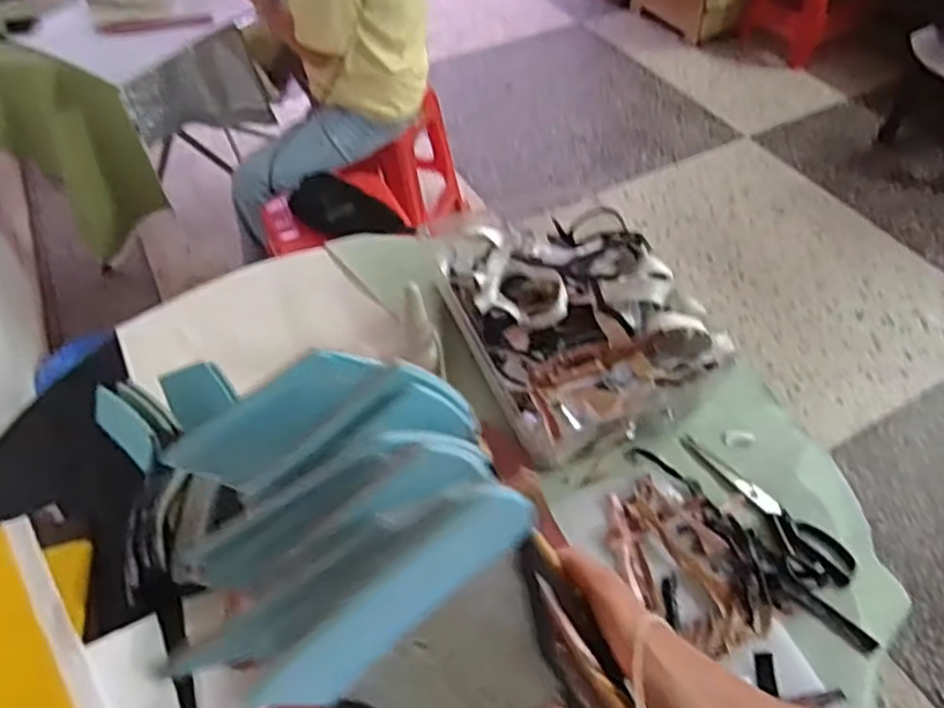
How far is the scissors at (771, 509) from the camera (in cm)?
78.6
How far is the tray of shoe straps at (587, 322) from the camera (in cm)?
88.5
